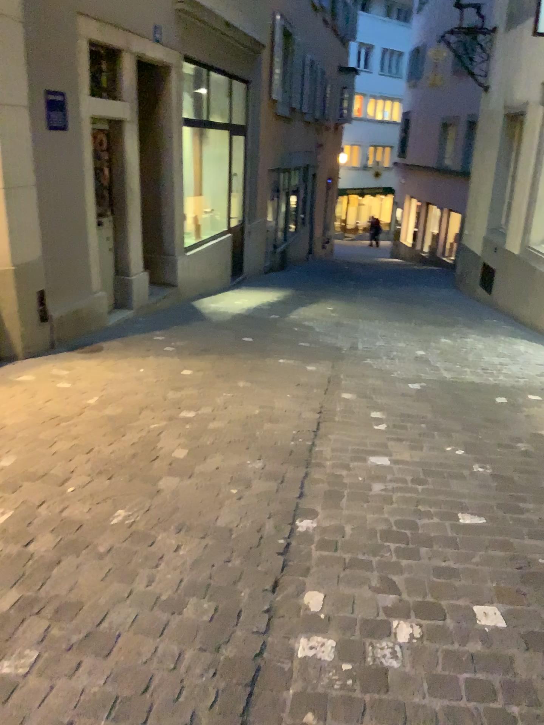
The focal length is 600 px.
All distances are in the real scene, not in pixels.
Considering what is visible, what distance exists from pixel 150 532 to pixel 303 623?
2.38 ft

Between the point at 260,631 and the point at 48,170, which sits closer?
the point at 260,631

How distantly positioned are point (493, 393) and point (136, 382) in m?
2.55

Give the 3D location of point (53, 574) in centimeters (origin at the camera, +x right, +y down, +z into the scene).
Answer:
(-74, 75, 206)

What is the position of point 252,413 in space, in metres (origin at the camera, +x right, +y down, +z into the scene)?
(-0.12, 0.36, 3.73)

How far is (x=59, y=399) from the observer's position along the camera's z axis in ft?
12.1

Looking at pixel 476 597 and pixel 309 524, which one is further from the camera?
pixel 309 524

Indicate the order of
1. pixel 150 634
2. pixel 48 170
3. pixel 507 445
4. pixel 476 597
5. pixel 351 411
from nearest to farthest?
1. pixel 150 634
2. pixel 476 597
3. pixel 507 445
4. pixel 351 411
5. pixel 48 170

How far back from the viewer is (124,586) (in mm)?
2025

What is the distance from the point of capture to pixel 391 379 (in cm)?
468

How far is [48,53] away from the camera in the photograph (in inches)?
168

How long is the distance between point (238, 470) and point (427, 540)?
0.97 meters

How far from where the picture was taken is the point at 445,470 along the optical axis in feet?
10.1

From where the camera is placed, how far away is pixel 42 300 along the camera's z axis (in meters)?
4.63

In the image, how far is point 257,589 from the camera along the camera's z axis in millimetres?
2088

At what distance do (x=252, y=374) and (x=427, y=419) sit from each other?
137 centimetres

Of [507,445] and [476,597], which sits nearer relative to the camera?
[476,597]

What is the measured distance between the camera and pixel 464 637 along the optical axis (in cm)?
188

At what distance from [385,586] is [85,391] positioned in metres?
2.42

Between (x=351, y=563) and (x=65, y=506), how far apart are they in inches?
46.5

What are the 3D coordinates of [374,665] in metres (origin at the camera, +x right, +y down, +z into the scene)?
(0.30, 0.91, 1.76)

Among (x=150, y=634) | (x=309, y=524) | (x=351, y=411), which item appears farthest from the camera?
(x=351, y=411)

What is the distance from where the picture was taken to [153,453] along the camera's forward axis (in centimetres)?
306
